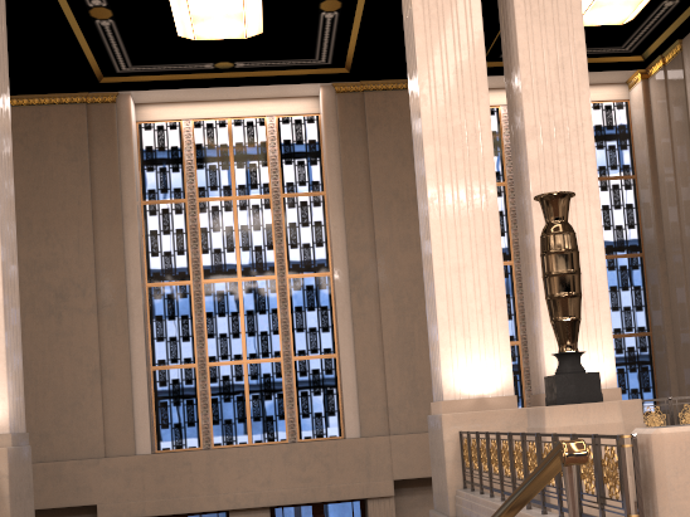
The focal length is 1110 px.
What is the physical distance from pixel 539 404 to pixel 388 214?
7152 mm

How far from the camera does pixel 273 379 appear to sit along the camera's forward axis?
17.8m

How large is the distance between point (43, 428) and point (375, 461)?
5.05 meters

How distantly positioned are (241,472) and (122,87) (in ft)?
20.5

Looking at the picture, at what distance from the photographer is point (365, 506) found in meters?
17.1

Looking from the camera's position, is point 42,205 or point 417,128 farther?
point 42,205

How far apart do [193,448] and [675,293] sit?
26.5 ft

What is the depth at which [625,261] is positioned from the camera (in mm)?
18503

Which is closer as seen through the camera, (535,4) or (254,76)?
(535,4)

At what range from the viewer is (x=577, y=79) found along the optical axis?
1117cm

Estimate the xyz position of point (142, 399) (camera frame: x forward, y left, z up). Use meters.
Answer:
(17.09, 3.10, -2.17)

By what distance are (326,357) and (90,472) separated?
409cm

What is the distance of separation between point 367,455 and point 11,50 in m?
7.70

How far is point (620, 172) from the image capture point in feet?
61.5

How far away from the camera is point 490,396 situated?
34.9 ft

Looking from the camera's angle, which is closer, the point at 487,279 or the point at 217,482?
the point at 487,279

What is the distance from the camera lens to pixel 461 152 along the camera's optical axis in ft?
36.0

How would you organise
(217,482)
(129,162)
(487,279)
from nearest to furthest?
(487,279)
(217,482)
(129,162)

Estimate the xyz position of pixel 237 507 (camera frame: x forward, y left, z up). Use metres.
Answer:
(16.51, 1.61, -3.74)

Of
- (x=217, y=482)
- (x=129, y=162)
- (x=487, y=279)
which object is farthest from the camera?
(x=129, y=162)

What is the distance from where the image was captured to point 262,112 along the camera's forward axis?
1844 centimetres

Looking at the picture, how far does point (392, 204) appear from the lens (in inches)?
697

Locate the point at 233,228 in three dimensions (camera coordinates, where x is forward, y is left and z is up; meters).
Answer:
(18.17, 1.80, 0.48)
